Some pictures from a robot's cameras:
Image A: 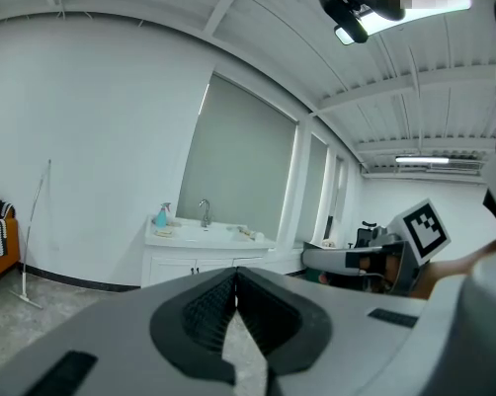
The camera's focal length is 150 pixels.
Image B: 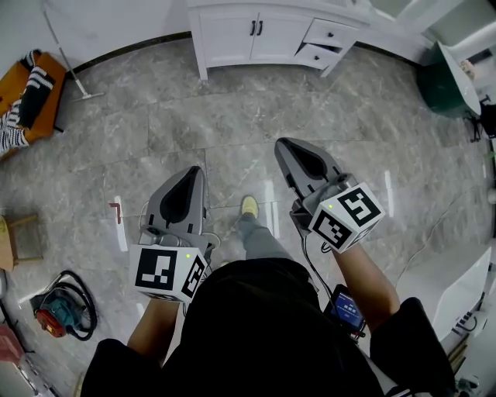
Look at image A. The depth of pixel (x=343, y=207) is 3.23 m.
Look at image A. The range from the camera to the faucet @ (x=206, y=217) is 1.32 m.
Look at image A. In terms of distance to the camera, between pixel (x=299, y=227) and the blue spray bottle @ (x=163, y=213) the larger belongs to pixel (x=299, y=227).
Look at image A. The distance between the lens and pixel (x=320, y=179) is 2.78 m.
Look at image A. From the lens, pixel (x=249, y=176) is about 1.87 m away.
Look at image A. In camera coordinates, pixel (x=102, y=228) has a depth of 0.89 m.
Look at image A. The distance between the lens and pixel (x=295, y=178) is 2.21 m.
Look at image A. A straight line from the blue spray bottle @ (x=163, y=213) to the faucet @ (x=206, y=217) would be 0.39 m long.
